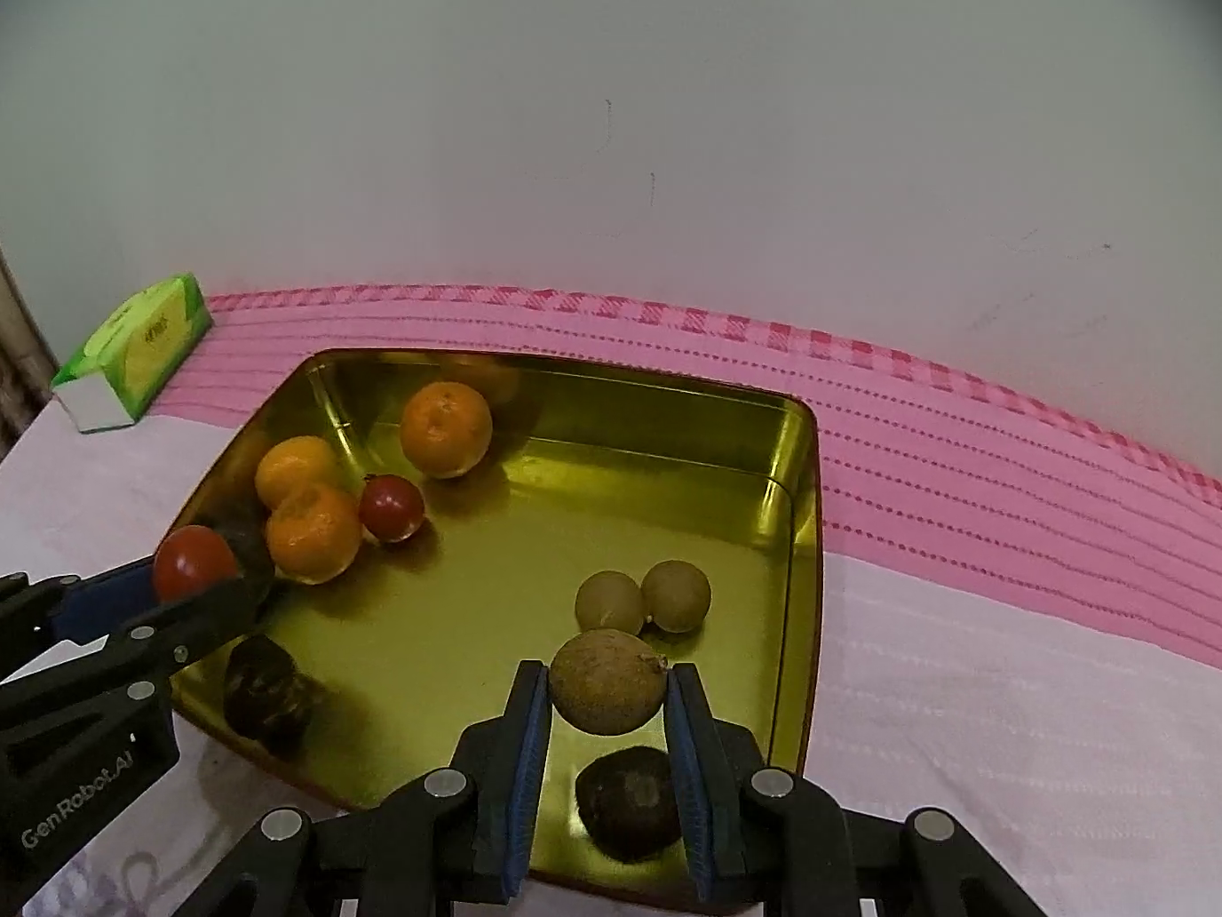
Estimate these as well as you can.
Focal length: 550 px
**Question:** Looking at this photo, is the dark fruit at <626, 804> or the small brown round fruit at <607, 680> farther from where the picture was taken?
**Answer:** The dark fruit.

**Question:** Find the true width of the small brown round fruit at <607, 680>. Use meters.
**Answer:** Best guess: 0.024 metres.

